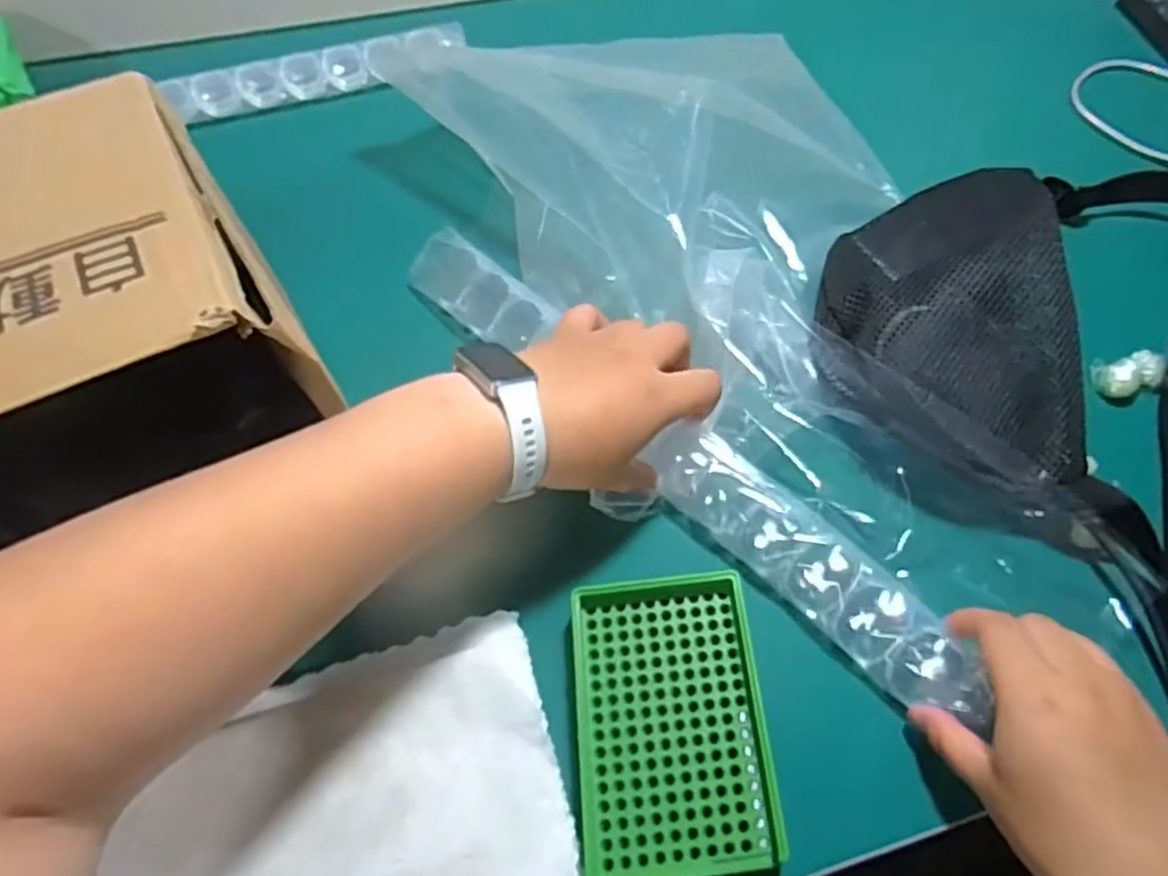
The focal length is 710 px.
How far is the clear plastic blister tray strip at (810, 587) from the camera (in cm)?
38.4
